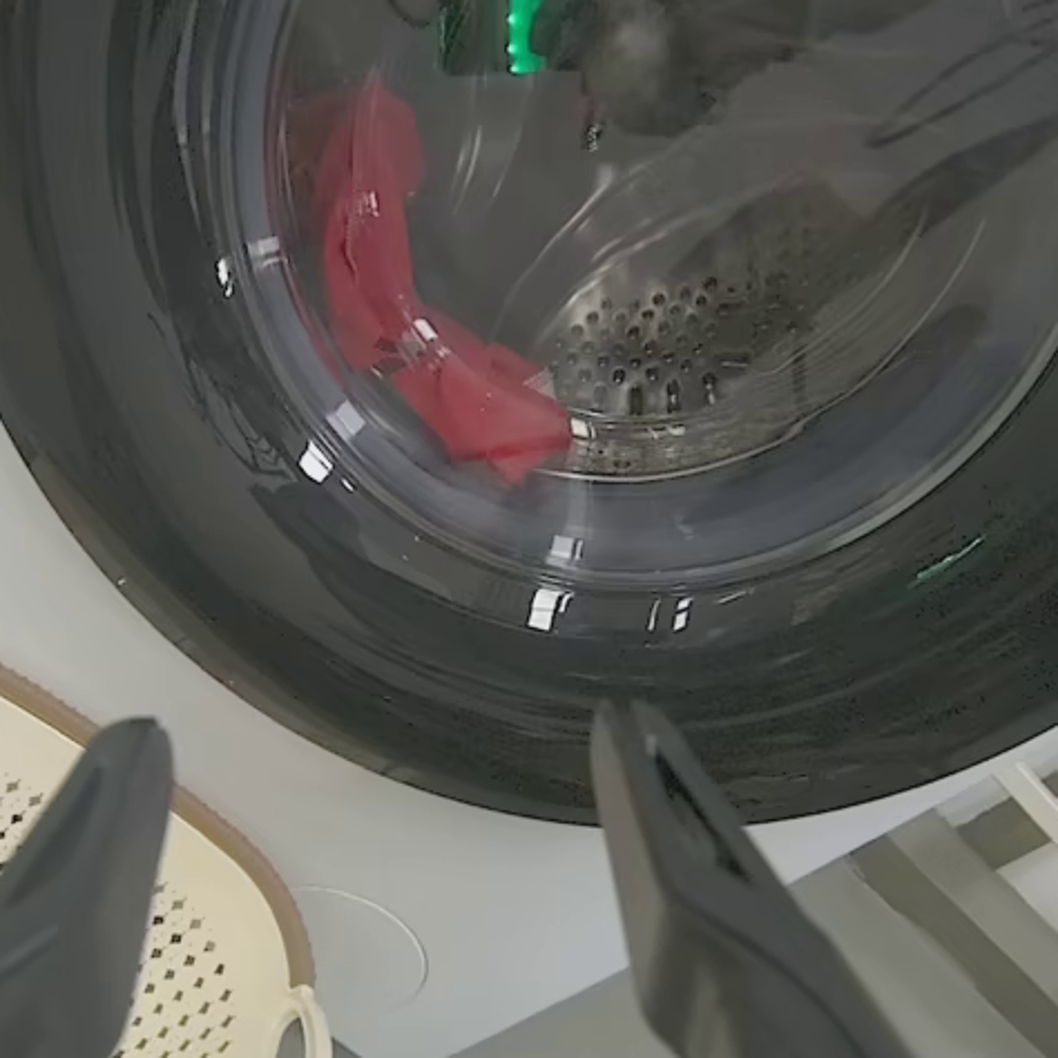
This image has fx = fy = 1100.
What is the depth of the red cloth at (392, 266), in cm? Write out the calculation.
Actual size ≈ 15.8 cm
Edges: (327, 140), (500, 476)
Apparent size = sqrt((500 - 327)^2 + (476 - 140)^2) = 378 px
Distance from the camera = focal length * actual size / apparent size = 1100 * 15.8 / 378 = 46.0 cm
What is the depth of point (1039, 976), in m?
1.46
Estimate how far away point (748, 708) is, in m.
0.42
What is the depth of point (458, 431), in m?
0.48
